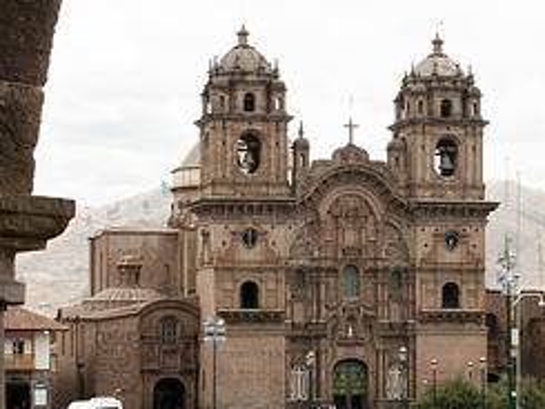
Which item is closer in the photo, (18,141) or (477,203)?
(18,141)

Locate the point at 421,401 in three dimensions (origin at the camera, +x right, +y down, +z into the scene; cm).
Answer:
(554, 732, 7075)

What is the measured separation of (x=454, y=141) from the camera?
7675 cm

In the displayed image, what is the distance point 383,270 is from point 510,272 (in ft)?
112

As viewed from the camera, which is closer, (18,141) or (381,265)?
(18,141)

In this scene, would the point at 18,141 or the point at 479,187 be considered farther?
the point at 479,187

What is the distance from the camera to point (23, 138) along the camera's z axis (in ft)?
14.9

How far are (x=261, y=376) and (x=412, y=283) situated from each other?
292 inches

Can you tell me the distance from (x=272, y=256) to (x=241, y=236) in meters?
1.47

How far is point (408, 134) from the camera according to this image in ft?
254

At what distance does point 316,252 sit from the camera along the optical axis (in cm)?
7626

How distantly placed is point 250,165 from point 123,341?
9175 mm

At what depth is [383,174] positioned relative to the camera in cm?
7643

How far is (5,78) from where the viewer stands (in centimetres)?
450

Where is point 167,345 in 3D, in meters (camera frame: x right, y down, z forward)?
(-4.33, 5.86, 79.08)

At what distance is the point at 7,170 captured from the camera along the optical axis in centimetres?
452

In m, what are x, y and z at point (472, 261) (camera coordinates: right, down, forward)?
(8.17, 2.31, 77.53)

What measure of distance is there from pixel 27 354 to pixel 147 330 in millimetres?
5084

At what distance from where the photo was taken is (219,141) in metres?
75.1

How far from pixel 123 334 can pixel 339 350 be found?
919cm

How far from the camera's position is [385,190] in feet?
251
